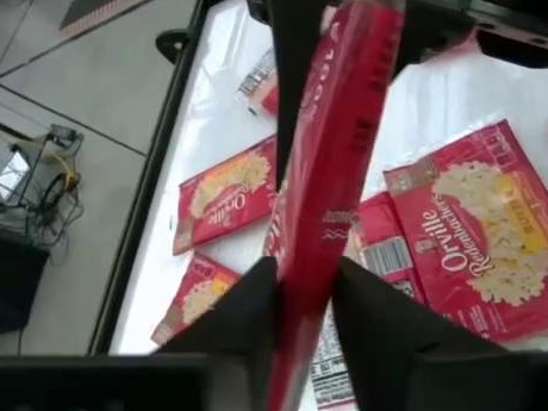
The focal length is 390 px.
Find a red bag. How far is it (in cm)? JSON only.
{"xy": [355, 55], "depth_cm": 8.3}
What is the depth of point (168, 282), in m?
0.450
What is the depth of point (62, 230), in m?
2.235
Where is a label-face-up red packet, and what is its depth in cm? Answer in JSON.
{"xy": [209, 279], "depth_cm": 40.1}
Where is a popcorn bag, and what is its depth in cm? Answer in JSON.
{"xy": [511, 281], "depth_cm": 25.7}
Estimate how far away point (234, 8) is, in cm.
59.4
